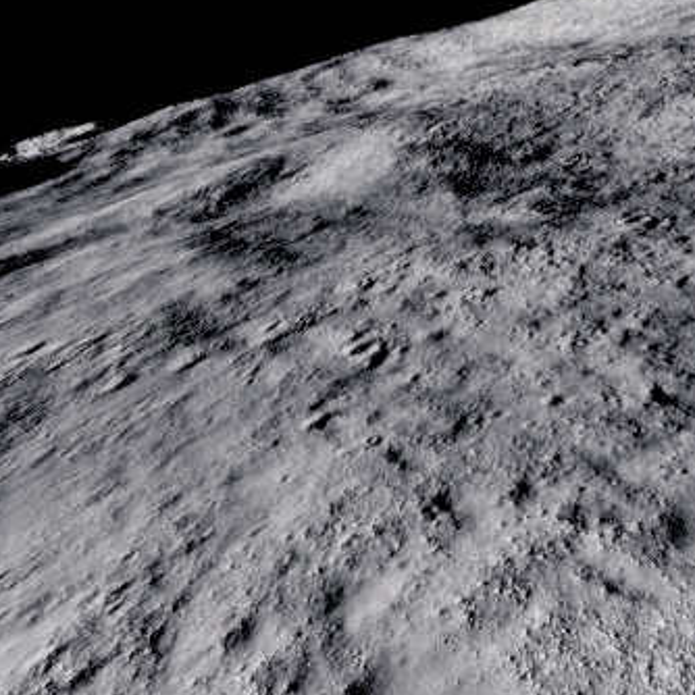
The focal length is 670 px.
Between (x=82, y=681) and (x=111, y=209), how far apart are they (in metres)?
66.1

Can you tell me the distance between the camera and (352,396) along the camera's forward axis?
14135mm

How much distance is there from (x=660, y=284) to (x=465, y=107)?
4966cm

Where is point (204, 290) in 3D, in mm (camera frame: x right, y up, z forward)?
(-5992, 2375, 27199)

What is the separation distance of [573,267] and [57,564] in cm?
1521

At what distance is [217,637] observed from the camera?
7638mm

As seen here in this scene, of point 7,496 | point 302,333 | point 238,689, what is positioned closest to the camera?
point 238,689

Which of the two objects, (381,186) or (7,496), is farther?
(381,186)

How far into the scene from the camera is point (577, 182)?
3204 centimetres

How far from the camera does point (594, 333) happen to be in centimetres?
1429

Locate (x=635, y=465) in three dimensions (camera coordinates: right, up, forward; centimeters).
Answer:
(380, -157, 923)

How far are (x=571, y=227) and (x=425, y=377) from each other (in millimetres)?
12064

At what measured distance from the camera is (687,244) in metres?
18.9

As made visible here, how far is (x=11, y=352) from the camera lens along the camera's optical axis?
994 inches

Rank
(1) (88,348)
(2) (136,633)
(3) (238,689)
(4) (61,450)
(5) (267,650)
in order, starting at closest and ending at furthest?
(3) (238,689) < (5) (267,650) < (2) (136,633) < (4) (61,450) < (1) (88,348)

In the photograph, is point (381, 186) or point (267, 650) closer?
point (267, 650)

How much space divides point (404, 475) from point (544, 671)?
4425mm

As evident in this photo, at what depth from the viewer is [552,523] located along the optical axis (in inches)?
328

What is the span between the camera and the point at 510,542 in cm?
815

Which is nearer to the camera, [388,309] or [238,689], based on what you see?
[238,689]

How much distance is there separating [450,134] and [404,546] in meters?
46.8

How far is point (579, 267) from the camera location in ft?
62.6

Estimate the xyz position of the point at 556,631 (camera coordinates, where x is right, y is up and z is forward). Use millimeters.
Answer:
(1970, -2718, 6545)
